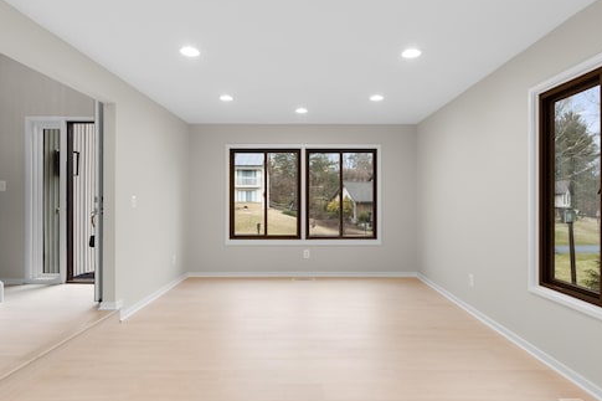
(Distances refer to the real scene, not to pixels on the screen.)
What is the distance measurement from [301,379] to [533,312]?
77.0 inches

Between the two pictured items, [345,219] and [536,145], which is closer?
[536,145]

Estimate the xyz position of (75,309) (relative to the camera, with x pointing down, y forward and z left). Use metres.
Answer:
(1.10, 4.09, 2.27)

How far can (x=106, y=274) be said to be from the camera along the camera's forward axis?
13.4 feet

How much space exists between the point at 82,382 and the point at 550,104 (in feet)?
13.2

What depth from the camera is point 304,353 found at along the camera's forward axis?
3.27 metres

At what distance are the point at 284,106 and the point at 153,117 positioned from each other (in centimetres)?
166

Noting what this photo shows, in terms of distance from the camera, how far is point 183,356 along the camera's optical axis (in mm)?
3206

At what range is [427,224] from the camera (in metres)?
5.90

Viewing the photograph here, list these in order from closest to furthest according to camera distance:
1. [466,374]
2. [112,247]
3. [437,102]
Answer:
[466,374] < [112,247] < [437,102]

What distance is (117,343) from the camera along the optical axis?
351 centimetres

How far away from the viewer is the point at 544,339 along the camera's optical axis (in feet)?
10.1

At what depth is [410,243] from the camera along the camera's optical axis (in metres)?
6.45

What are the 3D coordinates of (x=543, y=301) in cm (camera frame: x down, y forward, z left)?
(78, 310, -189)

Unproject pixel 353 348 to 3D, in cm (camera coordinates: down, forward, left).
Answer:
(124, 338, -44)

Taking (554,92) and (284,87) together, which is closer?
(554,92)

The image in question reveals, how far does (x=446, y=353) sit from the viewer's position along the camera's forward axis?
3.26m

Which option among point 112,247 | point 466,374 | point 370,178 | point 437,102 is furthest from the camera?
point 370,178

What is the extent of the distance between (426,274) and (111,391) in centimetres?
458

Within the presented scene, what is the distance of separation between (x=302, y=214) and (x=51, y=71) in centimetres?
410

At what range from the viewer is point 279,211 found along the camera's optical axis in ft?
21.7

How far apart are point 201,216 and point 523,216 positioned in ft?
15.3

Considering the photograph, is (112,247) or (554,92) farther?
(112,247)
